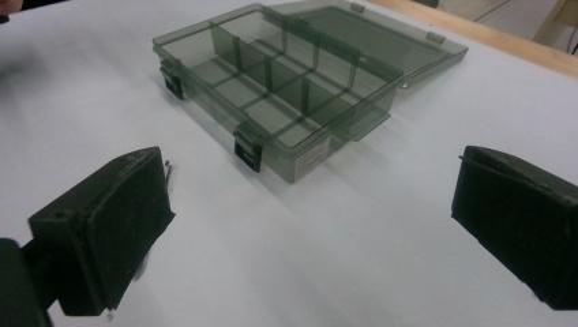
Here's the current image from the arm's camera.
Q1. From the camera, how far is pixel x=301, y=161 in mm?
A1. About 204 mm.

Q2. Locate the box and estimate the distance from the camera (mm). Not visible? Then just say "absent".
A2. x=286, y=102, 279 mm

